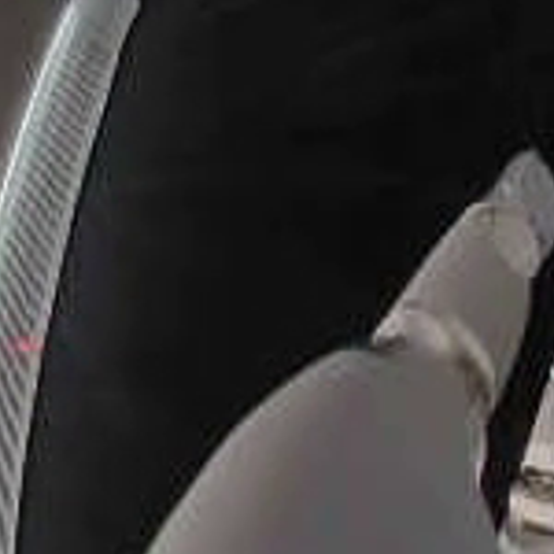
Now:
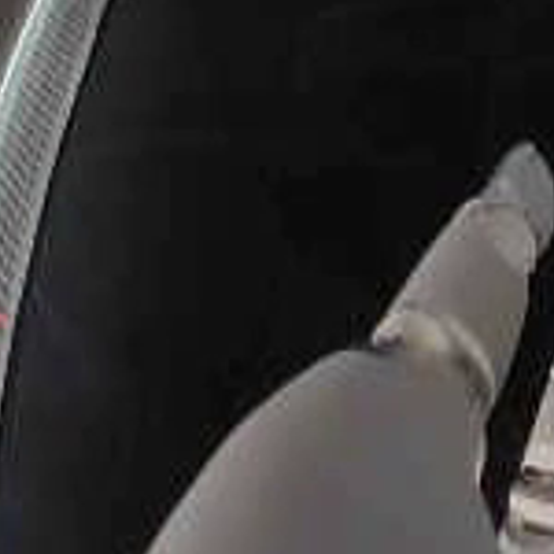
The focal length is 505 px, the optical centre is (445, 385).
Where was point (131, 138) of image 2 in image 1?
[154, 170]
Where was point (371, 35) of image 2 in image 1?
[392, 63]
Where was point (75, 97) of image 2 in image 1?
[97, 129]
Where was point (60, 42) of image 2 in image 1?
[81, 75]
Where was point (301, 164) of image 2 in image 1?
[326, 194]
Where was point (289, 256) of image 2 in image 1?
[317, 286]
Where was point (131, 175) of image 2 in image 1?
[155, 206]
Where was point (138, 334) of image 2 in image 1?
[166, 365]
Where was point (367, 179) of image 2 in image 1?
[393, 208]
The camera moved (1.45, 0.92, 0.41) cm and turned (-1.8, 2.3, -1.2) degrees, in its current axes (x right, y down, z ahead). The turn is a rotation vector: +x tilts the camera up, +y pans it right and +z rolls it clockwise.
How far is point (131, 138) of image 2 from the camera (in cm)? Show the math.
Same point in image 1: (154, 170)
Lens distortion: too large to triangulate
Depth ≈ 110.7 cm
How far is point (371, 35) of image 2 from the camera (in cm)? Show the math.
Same point in image 1: (392, 63)
Lens distortion: too large to triangulate
Depth ≈ 86.3 cm
